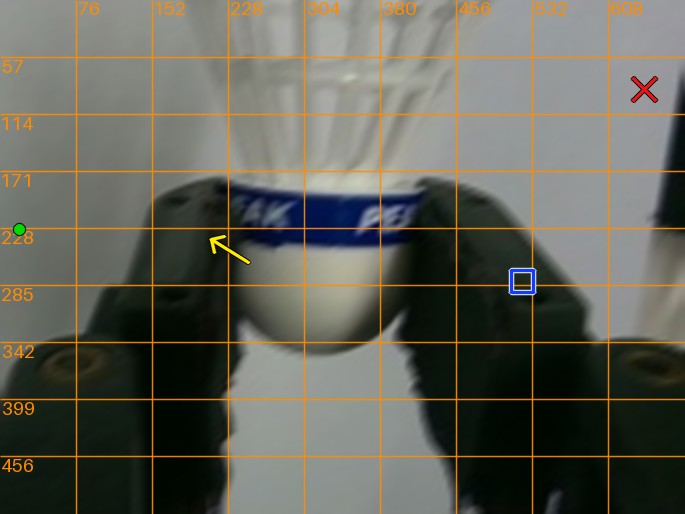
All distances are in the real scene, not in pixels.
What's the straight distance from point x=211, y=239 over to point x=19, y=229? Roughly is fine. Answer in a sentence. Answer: From point x=211, y=239 to point x=19, y=229 it is 6 inches.
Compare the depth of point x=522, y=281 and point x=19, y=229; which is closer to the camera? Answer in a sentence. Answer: Checking point x=522, y=281 against point x=19, y=229, the one with less depth is point x=522, y=281.
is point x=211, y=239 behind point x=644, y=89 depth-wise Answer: no
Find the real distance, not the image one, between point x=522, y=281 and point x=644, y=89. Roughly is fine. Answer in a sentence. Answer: The distance of point x=522, y=281 from point x=644, y=89 is about 8 inches.
